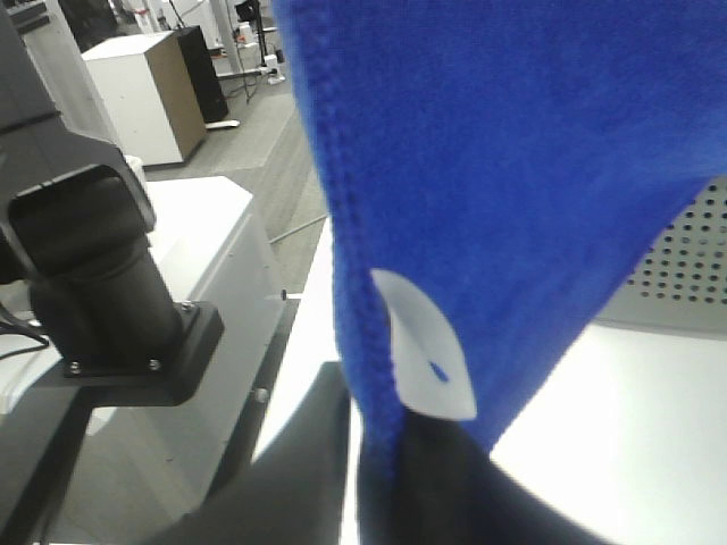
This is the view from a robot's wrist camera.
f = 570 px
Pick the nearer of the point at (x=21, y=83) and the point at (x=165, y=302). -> point at (x=21, y=83)
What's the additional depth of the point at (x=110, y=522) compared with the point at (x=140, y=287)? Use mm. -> 360
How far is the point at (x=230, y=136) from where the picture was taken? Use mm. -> 2632
